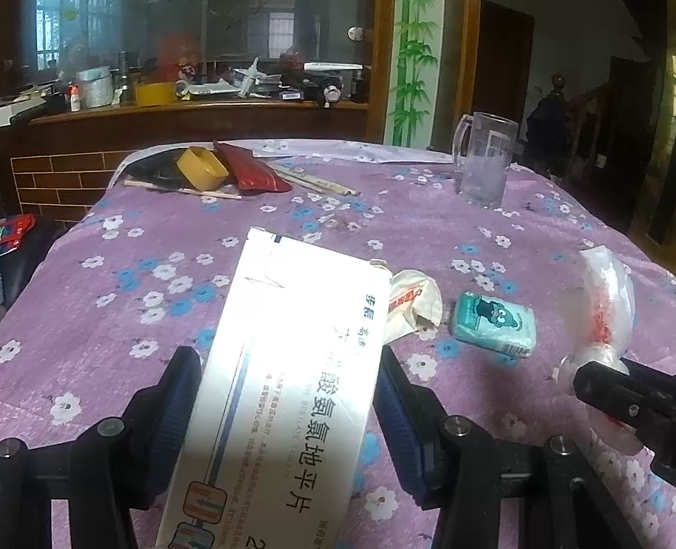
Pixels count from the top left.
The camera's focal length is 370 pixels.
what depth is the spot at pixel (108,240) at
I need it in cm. 35.2
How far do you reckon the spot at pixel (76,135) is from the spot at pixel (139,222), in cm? 65.2
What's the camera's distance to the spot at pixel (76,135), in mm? 752
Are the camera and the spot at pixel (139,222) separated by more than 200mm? yes
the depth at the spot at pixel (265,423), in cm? 9.6
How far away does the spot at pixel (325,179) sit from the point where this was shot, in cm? 59.3
